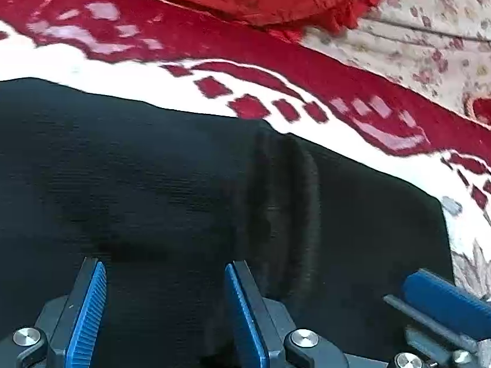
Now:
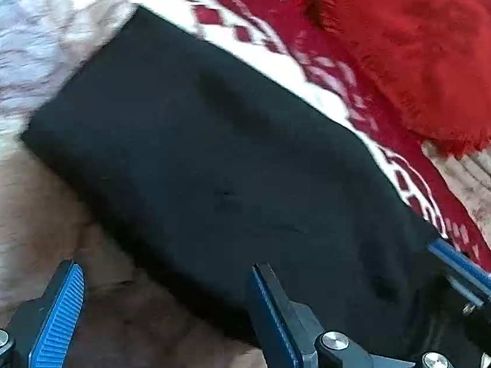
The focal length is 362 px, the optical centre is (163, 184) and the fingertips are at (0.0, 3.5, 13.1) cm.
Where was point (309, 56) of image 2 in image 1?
[49, 20]
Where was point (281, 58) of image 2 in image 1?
[4, 43]
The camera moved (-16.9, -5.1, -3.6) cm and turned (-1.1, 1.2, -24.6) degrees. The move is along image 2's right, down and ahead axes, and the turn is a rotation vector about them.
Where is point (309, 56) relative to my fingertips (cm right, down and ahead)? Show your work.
Match in image 1: (49, 20)
Lens distortion: too large to triangulate
Estimated depth: about 29.7 cm
Right of the camera: about 13.4 cm
Down from the camera: about -11.7 cm
From the fingertips = (right, down, depth) - fingertips = (13.4, -11.7, 29.7) - (0.0, 3.5, 13.1) = (13.4, -15.2, 16.6) cm
Between the fingers? no
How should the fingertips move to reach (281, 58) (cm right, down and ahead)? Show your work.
Match in image 1: (4, 43)
Lens distortion: too large to triangulate
Estimated depth: about 27.6 cm
Right of the camera: about 9.7 cm
Down from the camera: about -10.4 cm
From the fingertips = (right, down, depth) - fingertips = (9.7, -10.4, 27.6) - (0.0, 3.5, 13.1) = (9.7, -13.9, 14.5) cm
Between the fingers? no
